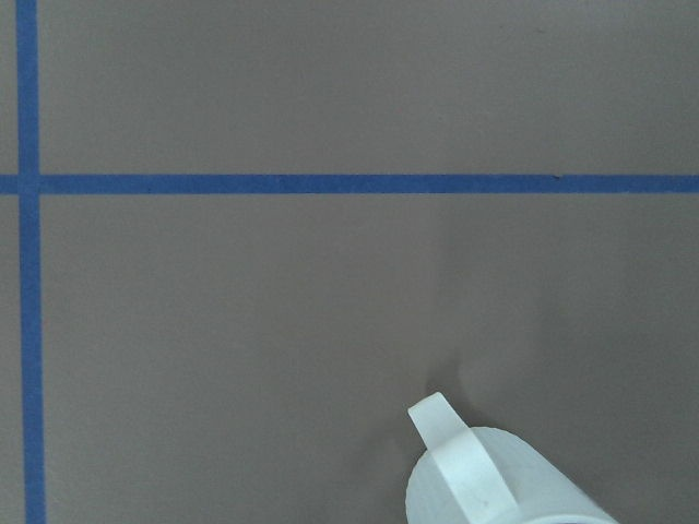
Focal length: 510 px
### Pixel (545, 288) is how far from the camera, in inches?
About 10.5 in.

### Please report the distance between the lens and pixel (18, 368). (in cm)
About 25.1 cm.

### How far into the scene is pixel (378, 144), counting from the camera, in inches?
About 10.2 in.

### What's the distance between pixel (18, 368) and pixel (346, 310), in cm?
About 16.6 cm.

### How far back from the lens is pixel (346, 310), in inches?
About 10.2 in.

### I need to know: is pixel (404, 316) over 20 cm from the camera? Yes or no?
Yes.

